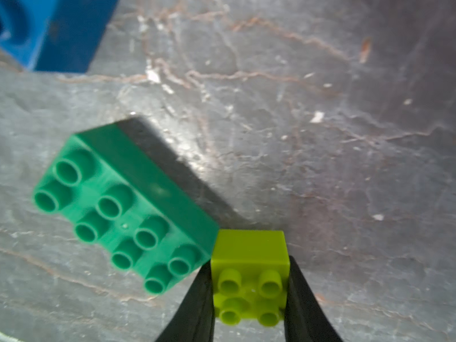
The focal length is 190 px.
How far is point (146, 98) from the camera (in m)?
0.075
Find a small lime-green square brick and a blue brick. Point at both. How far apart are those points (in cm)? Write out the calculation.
Small lime-green square brick: pixel (250, 259), depth: about 7.8 cm
Blue brick: pixel (49, 33), depth: about 5.3 cm
Gap in the image plane: about 9.0 cm
Depth gap = 7.8 - 5.3 = 2.5 cm
Total distance = sqrt(gap in the image plane^2 + depth gap^2) = sqrt(9.0^2 + 2.5^2) = 9.3 cm
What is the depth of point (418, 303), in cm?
10.4
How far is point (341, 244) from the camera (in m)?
0.094
